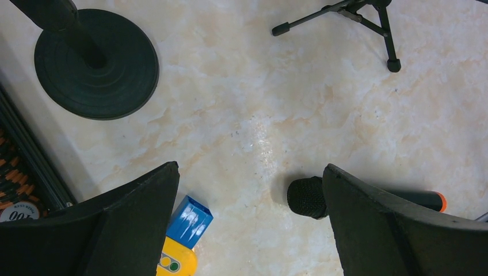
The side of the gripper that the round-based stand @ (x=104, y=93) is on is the left.
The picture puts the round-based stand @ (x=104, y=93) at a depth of twenty-four centimetres.
